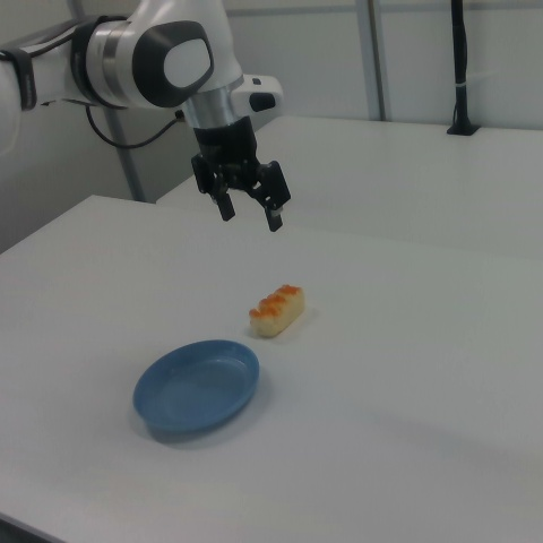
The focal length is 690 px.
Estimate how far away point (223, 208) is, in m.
1.005
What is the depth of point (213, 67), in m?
0.826
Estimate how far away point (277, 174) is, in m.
0.918
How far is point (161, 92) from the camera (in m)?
0.756
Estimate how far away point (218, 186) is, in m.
0.963
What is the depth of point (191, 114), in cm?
86.3
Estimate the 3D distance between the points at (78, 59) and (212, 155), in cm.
19.7
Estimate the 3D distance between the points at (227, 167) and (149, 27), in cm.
23.5
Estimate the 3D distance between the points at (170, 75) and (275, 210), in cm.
25.4
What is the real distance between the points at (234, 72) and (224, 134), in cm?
7.7
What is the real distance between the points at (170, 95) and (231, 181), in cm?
20.3
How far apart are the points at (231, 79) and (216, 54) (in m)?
0.041
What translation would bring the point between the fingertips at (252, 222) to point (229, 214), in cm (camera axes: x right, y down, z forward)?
-3.8, -1.3, 1.8
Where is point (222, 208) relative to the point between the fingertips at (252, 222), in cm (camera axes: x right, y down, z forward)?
-4.5, -2.0, 0.4
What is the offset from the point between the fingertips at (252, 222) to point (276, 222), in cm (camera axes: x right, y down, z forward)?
4.0, 0.3, -4.2
